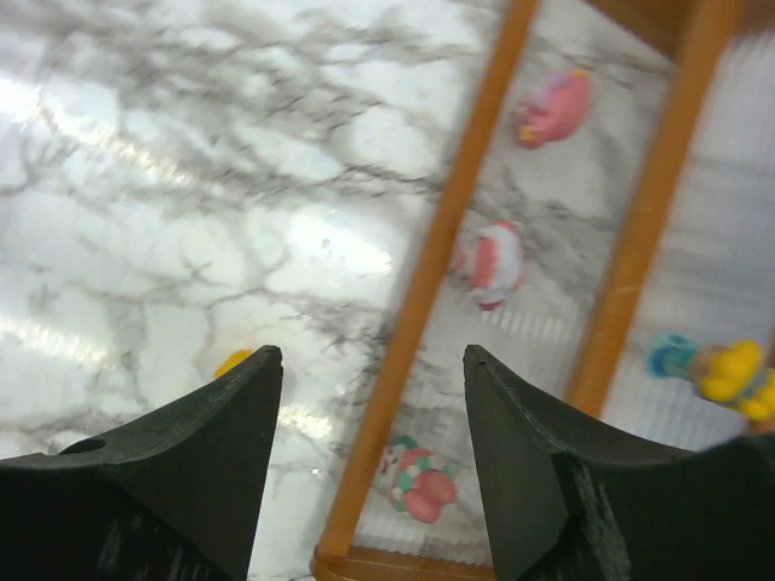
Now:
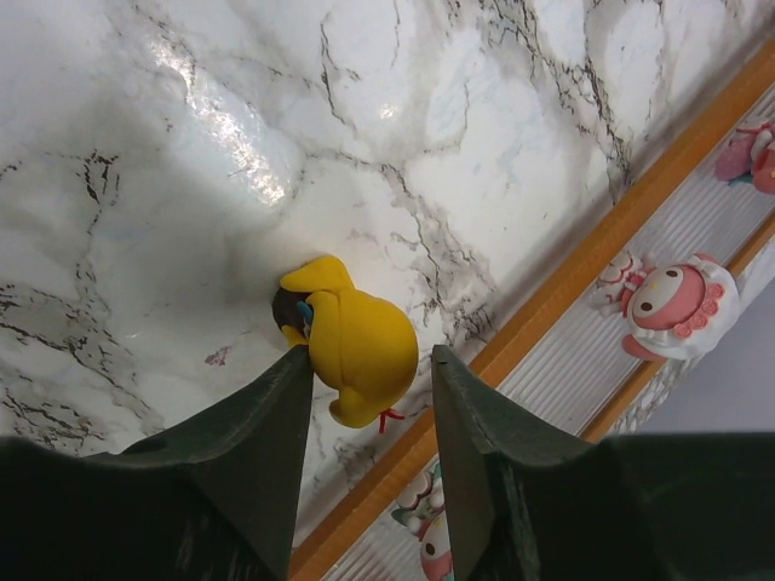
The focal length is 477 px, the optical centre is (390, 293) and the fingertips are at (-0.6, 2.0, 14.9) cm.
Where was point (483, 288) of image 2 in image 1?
[375, 316]
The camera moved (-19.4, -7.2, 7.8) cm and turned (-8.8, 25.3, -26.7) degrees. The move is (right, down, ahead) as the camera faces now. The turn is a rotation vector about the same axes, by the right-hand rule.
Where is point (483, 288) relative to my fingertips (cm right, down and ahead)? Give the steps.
Same point in image 1: (375, 316)
Lens distortion: small
With the camera's turn undone = (375, 316) rotated by (8.8, -25.3, 26.7) degrees = (161, 179)
Parallax in x = 161 − 483 = -322 px
Pixels from centre = 161 − 390 = -229 px
Depth = (focal length × move right − pixels from centre × move ahead) / parallax = (477 × (-19.4) − (-229) × 7.8) / (-322) = (-9253.8 − (-1786.2)) / (-322) = -7467.6 / (-322) = 23.2 cm
Right of the camera = (x − centre x) × depth / focal length = (483 − 390) × 23.2 / 477 = 4.5 cm
Down from the camera = (y − centre y) × depth / focal length = (288 − 293) × 23.2 / 477 = -0.2 cm
Offset = (right, down, depth) − fingertips = (4.5, -0.2, 23.2) − (-0.6, 2.0, 14.9) = (5.1, -2.2, 8.3) cm
Would closing now pinch that exact spot? no
